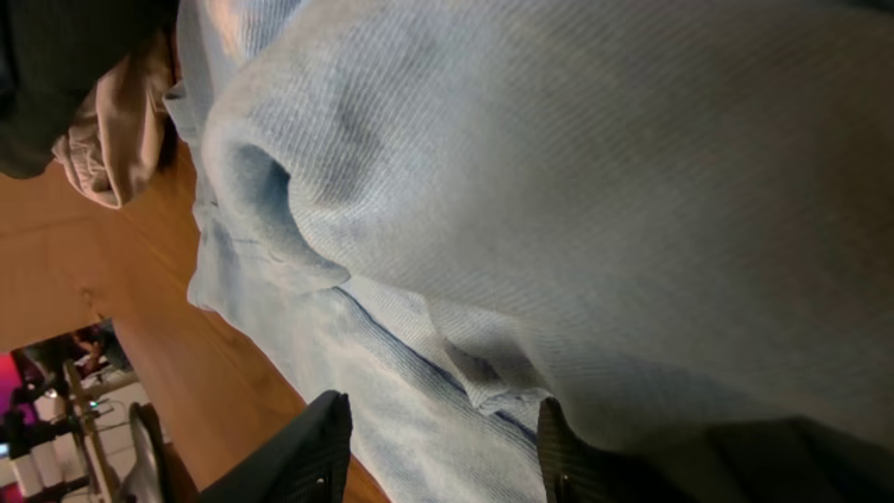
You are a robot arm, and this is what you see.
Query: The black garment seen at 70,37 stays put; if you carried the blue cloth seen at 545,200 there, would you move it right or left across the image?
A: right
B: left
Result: B: left
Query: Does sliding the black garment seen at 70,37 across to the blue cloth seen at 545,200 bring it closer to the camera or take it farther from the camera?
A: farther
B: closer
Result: B: closer
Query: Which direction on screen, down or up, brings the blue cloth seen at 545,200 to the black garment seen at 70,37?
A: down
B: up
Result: B: up
